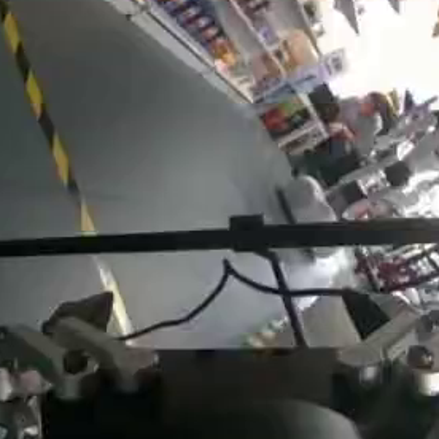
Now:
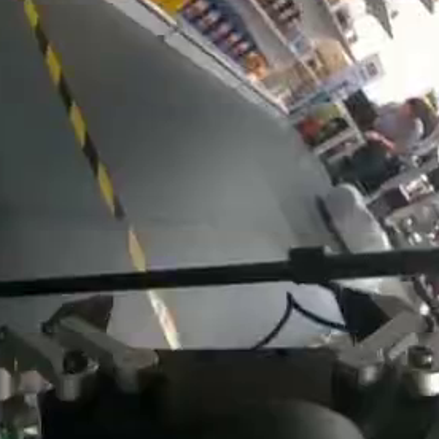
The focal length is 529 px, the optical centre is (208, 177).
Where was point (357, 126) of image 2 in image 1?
[319, 119]
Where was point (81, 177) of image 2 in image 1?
[35, 148]
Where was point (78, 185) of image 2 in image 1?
[31, 155]
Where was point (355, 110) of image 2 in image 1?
[319, 103]
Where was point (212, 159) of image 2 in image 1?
[172, 142]
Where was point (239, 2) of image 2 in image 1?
out of view
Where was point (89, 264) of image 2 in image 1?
[38, 235]
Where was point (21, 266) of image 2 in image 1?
out of view
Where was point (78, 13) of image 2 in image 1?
out of view
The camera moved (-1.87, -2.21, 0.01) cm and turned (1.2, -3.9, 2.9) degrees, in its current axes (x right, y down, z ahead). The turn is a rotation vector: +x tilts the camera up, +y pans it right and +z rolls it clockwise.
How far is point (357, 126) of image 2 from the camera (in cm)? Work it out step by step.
Match in image 1: (319, 119)
Lens distortion: small
With the camera's turn undone = (319, 119) rotated by (-1.2, 3.9, -2.9) degrees = (354, 123)
Shift in x = 354 - 357 = -3 px, too small to triangulate
Estimated depth ≈ 444.3 cm
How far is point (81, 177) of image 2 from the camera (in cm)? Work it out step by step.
Match in image 1: (35, 148)
Lens distortion: small
With the camera's turn undone = (35, 148) rotated by (-1.2, 3.9, -2.9) degrees = (73, 167)
Shift in y = 167 - 177 = -10 px
Pixels from centre = 167 - 177 = -10 px
Depth = (focal length * move down - pixels from centre * move ahead) / shift = (529 * (-2.21) - (-10) * 0.01) / (-10) = (-1169.09 - (-0.1)) / (-10) = -1168.99 / (-10) = 116.9 cm
